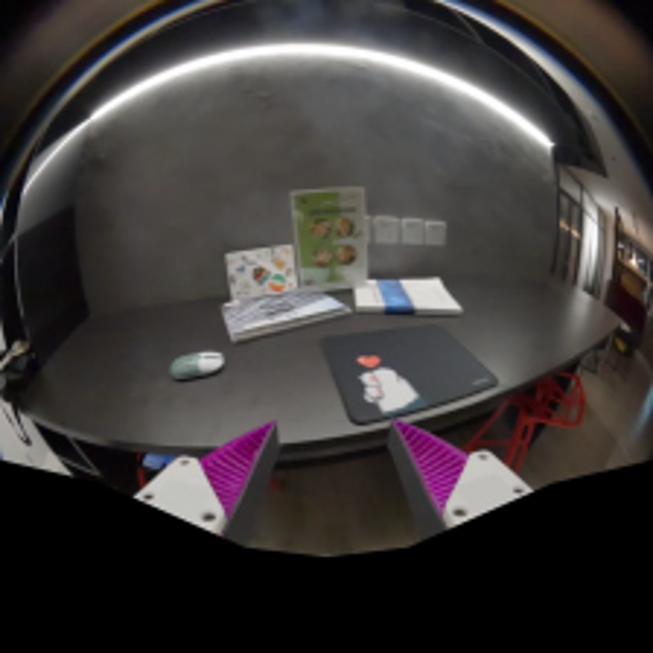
Using depth, how far is the leaflet @ (263, 278) from the upright printed sign @ (330, 231)? Reply in plain English.

Around 248 mm.

Which is closer: the mouse, the upright printed sign? Reply in plain English.

Closer: the mouse

Ignore everything else; how wide is the upright printed sign? Reply in plain English.

Around 217 mm across.

Depth of the dark curved desk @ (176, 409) from the viewer? Reply in plain English.

Close to 339 mm.

